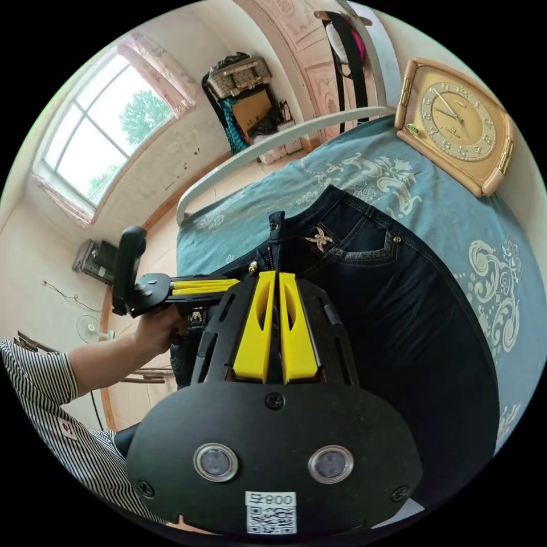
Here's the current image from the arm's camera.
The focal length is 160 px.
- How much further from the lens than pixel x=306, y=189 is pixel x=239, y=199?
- 0.093 m
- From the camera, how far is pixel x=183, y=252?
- 0.506 m
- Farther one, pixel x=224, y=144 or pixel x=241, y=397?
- Pixel x=224, y=144
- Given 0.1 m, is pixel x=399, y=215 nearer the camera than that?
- Nope
